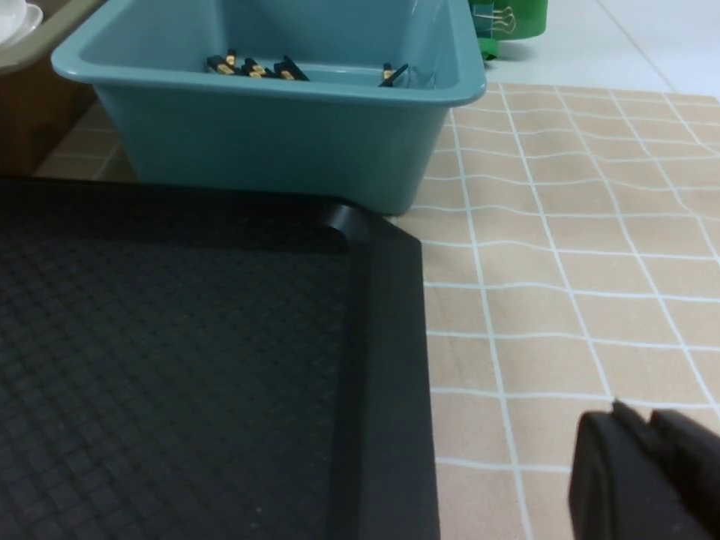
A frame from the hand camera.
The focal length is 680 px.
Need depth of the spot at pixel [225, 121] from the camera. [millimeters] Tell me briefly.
Depth: 380 mm.
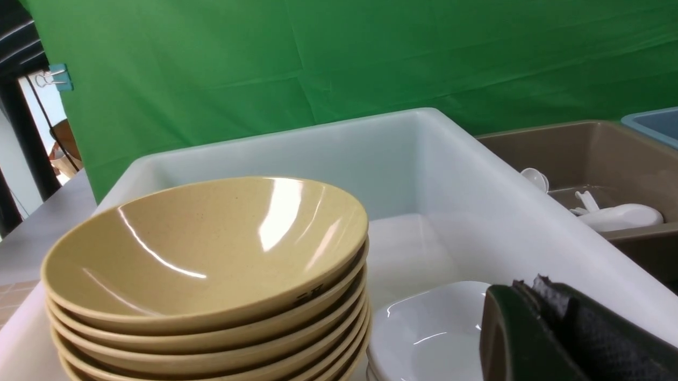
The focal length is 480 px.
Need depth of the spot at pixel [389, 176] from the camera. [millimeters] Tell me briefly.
Depth: 685 mm.
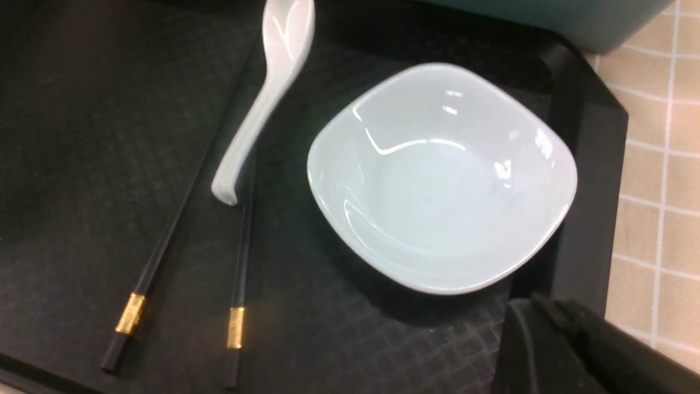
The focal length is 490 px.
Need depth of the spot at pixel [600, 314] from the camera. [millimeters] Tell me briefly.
Depth: 237 mm.
